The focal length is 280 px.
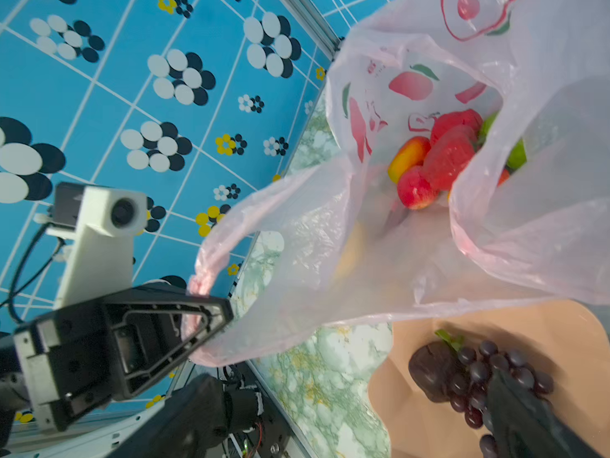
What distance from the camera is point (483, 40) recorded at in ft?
0.659

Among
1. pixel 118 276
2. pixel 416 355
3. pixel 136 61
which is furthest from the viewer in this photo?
pixel 136 61

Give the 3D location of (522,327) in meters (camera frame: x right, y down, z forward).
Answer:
(0.230, 0.098, 0.261)

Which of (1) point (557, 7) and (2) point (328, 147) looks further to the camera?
(2) point (328, 147)

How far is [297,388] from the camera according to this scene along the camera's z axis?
48.7cm

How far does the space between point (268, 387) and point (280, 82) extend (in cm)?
65.3

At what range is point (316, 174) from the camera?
22.3 centimetres

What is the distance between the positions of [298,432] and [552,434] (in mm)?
488

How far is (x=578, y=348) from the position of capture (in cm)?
21.5

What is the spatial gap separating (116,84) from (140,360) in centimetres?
52.6

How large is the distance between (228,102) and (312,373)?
22.38 inches

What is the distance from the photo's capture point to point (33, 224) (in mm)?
564

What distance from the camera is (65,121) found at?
54.4 centimetres

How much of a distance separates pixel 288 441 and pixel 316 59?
2.687ft

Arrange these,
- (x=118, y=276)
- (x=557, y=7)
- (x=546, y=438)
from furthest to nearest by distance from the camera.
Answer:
(x=118, y=276), (x=557, y=7), (x=546, y=438)

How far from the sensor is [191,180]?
2.224 ft

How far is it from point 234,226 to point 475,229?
16.6 cm

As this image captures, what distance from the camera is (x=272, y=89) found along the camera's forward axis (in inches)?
28.30

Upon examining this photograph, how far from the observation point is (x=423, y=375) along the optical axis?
0.280m

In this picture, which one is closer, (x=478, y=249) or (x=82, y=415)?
(x=478, y=249)

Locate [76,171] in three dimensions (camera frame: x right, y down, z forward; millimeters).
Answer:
(-398, -96, 571)

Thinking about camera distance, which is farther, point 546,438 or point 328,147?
point 328,147

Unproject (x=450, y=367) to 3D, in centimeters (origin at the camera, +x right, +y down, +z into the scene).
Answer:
(15.2, 13.6, 27.0)
